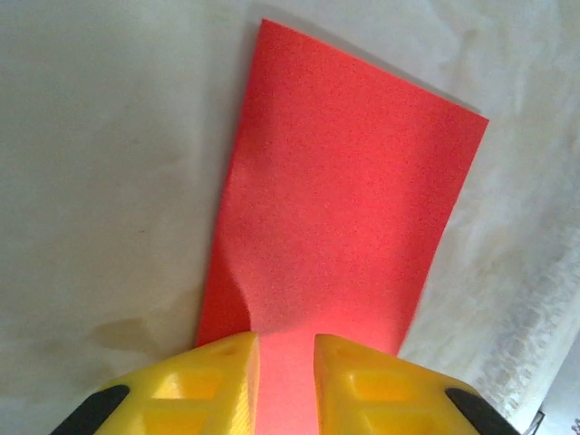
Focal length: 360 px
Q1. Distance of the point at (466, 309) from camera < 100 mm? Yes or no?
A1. No.

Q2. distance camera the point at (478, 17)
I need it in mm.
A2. Roughly 105 mm.

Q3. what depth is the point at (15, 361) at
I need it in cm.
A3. Roughly 6 cm.

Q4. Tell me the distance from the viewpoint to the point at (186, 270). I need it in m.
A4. Roughly 0.07 m.

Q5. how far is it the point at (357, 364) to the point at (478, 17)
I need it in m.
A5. Roughly 0.10 m.

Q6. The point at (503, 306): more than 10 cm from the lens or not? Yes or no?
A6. Yes.

